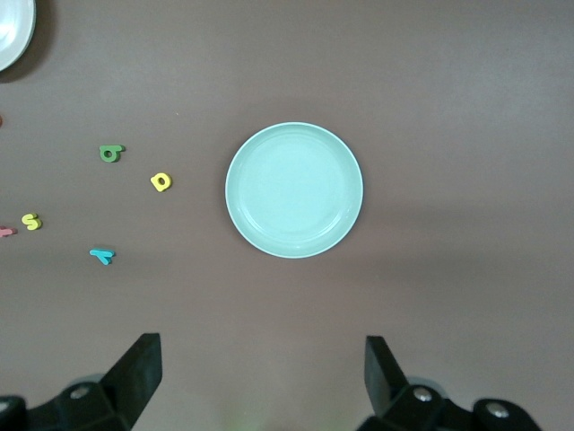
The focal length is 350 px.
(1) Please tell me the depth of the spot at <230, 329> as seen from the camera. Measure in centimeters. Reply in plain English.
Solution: The camera is separated from the spot at <230, 329> by 58.3 centimeters.
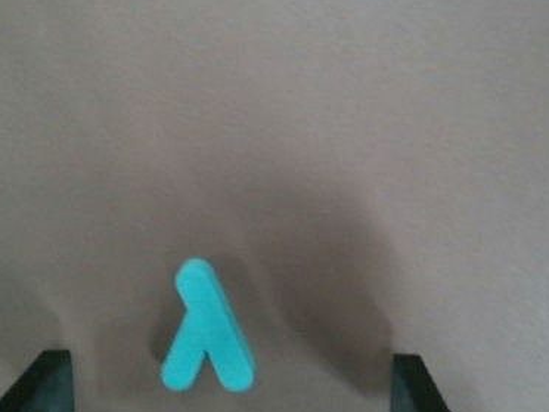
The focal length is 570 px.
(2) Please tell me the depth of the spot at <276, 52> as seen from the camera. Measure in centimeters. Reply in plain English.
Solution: The camera is separated from the spot at <276, 52> by 14.3 centimeters.
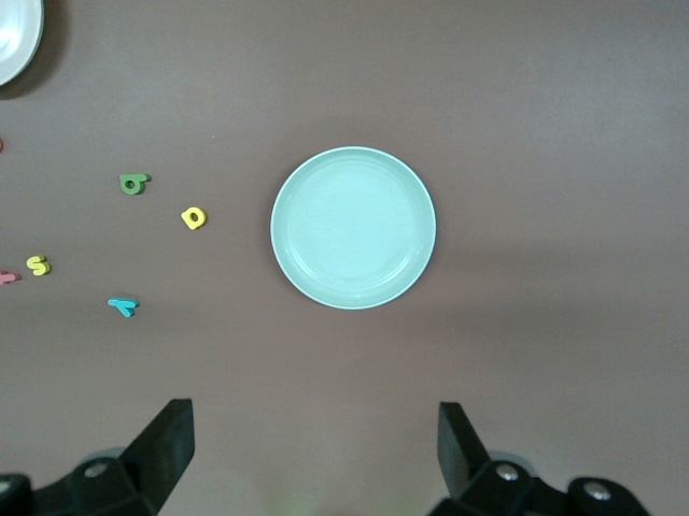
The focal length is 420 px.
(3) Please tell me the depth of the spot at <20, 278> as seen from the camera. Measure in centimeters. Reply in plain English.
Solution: The camera is separated from the spot at <20, 278> by 53.9 centimeters.
